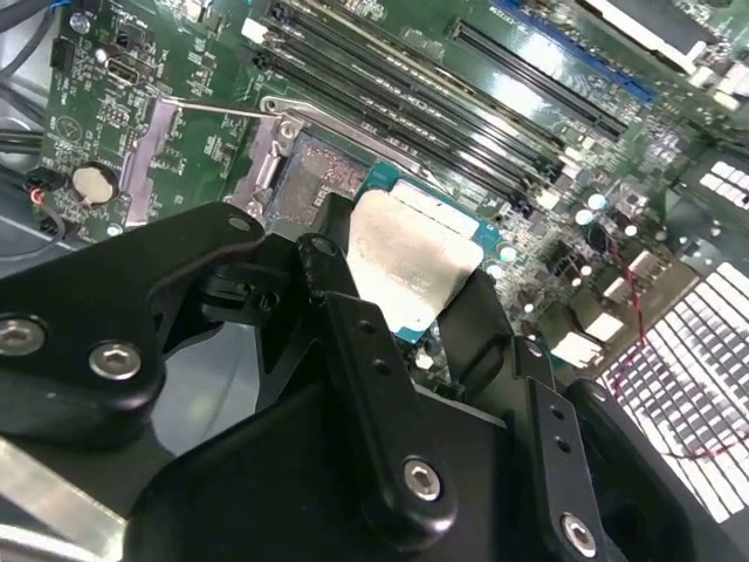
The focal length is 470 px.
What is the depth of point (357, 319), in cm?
9.0
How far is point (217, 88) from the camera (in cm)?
21.4
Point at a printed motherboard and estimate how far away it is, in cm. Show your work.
Location: (550, 117)
Endpoints: (64, 184), (723, 184)
Apparent size = 723 - 64 = 659 px
True size ≈ 32.0 cm
Depth = focal length × true size / apparent size = 470 × 32.0 / 659 = 22.8 cm
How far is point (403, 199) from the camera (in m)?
0.139
